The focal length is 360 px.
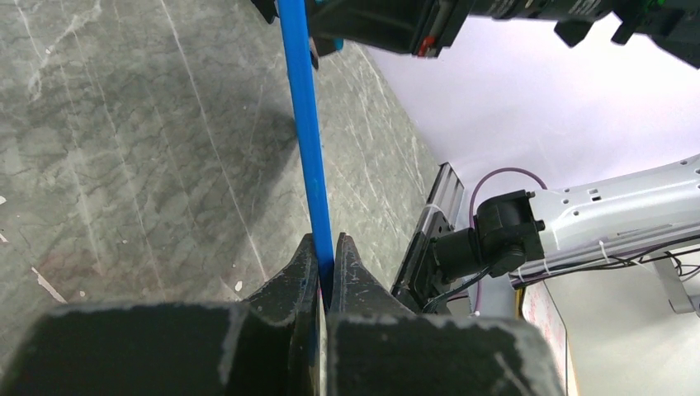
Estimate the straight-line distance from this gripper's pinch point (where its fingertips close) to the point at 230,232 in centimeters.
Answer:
15.2

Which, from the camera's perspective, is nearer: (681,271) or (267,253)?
(267,253)

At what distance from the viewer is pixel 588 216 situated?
392mm

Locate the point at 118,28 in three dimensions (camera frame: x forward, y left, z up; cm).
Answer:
(26.6, 17.4, 13.0)

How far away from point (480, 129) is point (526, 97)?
96mm

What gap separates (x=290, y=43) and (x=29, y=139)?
20.4cm

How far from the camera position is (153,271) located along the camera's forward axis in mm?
220

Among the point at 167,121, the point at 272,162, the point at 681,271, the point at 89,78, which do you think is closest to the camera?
the point at 89,78

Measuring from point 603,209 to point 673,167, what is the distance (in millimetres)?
82

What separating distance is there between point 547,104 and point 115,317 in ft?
2.37

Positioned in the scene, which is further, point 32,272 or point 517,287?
point 517,287

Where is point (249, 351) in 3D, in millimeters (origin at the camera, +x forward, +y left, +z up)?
(38, 11, -16)

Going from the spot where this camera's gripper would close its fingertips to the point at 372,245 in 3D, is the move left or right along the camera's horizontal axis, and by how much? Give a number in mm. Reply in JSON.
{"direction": "right", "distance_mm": 34}

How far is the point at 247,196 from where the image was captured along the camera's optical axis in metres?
0.30

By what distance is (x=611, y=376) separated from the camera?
0.94 metres

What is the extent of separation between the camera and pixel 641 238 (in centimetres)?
64.2

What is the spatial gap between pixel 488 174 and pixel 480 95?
0.17 m

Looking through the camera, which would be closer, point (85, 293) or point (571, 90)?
point (85, 293)

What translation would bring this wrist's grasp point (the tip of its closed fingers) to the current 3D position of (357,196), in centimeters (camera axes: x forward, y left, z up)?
(28.4, -1.6, 2.2)

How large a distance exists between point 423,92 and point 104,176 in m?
0.59

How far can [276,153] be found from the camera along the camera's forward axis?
351mm

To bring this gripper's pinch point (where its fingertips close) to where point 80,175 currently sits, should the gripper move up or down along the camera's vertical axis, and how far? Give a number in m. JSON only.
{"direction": "up", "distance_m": 0.032}

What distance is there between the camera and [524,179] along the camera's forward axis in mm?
710

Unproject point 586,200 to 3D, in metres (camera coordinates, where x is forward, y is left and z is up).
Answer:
(0.396, -0.266, -0.001)

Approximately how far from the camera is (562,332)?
0.90 meters

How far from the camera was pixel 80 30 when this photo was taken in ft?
0.80

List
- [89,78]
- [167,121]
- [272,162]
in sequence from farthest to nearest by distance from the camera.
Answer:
[272,162]
[167,121]
[89,78]
